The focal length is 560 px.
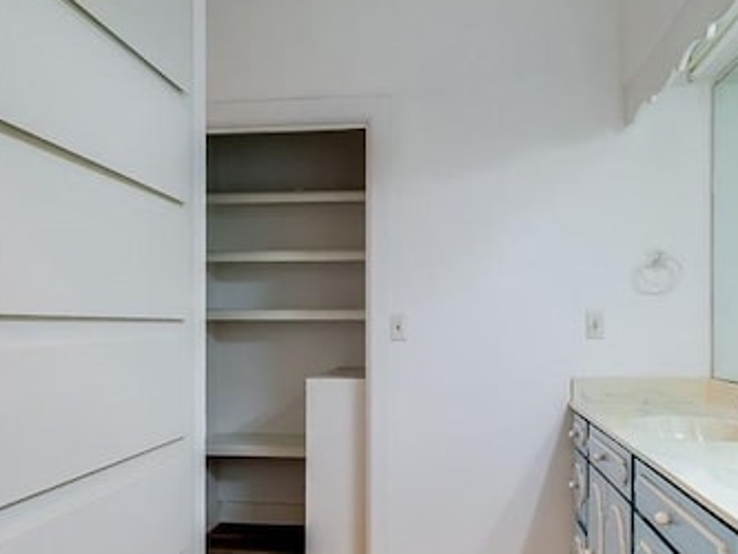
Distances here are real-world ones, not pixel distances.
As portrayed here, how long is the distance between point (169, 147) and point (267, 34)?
4.81 feet

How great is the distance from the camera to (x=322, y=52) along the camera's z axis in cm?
259

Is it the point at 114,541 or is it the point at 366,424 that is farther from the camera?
the point at 366,424

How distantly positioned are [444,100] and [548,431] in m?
1.48

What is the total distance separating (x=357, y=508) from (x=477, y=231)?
1.34m

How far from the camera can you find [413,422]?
2.39 metres

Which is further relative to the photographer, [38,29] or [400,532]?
[400,532]

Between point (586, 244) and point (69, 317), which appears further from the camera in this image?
point (586, 244)

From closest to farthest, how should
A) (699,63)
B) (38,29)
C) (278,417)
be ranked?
(38,29)
(699,63)
(278,417)

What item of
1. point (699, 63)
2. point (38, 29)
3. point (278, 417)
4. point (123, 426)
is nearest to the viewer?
point (38, 29)

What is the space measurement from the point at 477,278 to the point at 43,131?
70.1 inches

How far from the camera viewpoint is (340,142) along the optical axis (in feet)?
10.8

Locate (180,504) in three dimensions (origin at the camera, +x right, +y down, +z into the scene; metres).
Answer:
(-0.46, 0.56, 1.34)

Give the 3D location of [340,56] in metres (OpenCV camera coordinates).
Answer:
(-0.12, -0.94, 2.58)

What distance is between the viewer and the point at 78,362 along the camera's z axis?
101 centimetres

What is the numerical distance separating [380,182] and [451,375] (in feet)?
2.90

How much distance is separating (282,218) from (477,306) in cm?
136

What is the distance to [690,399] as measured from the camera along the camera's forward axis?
2.24 meters

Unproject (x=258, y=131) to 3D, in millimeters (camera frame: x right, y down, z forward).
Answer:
(-490, -634, 2646)

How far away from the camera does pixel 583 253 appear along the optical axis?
237 centimetres

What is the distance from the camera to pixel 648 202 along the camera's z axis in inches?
92.8

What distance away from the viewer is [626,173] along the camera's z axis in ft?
7.80

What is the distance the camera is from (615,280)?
234 centimetres
